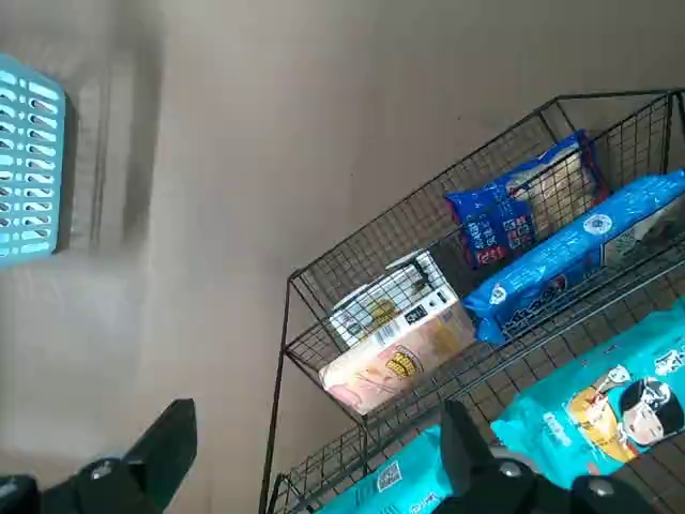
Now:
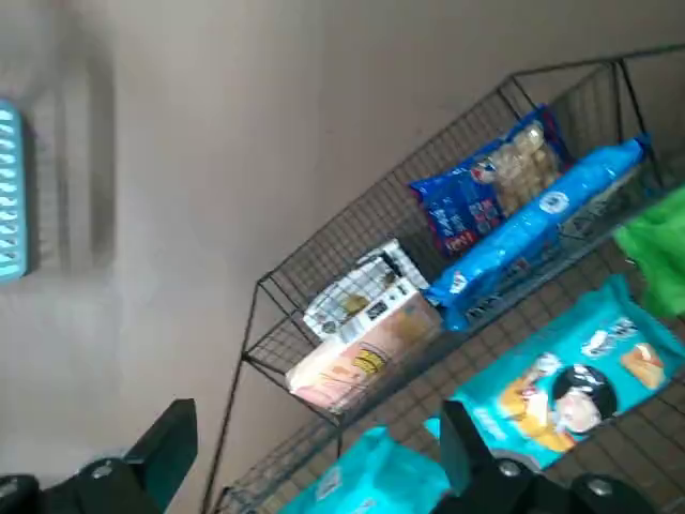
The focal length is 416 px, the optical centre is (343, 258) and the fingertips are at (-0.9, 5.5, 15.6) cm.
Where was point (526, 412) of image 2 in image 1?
[594, 421]
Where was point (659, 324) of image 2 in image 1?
out of view
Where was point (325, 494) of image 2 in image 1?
[388, 485]
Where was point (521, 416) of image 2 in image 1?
[589, 424]
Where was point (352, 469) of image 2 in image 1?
[410, 465]
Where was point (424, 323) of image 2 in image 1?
[458, 332]
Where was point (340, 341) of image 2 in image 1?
[377, 342]
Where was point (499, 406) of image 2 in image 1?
[568, 412]
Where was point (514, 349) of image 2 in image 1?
[577, 361]
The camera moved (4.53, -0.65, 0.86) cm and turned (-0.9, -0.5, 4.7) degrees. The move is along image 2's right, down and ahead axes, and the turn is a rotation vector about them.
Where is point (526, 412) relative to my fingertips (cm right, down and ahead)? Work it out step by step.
In image 1: (594, 421)
Lens distortion: small
With the camera's turn undone = (594, 421) rotated by (0.9, 0.5, -4.7) degrees = (610, 393)
Shift in x = 610 - 526 = 84 px
Pixels from centre = 610 - 343 = 267 px
Depth = (focal length * move right - pixels from centre * move ahead) / shift = (416 * 4.53 - 267 * 0.86) / 84 = (1884.48 - 229.62) / 84 = 1654.86 / 84 = 19.7 cm
Right of the camera = (x - centre x) * depth / focal length = (526 - 343) * 19.7 / 416 = 8.7 cm
Down from the camera = (y - centre y) * depth / focal length = (412 - 258) * 19.7 / 416 = 7.3 cm
Offset = (right, down, depth) - fingertips = (8.7, 7.3, 19.7) - (-0.9, 5.5, 15.6) = (9.6, 1.8, 4.1) cm
Is that point where the fingertips would close? no
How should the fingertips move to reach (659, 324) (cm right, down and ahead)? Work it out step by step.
In image 1: out of view, so can't triangulate
Depth by eye ~ 19.2 cm
Right of the camera ~ 14.8 cm
Down from the camera ~ 3.1 cm
Offset = (right, down, depth) - fingertips = (14.8, 3.1, 19.2) - (-0.9, 5.5, 15.6) = (15.7, -2.4, 3.6) cm
Is that point where the fingertips would close? no
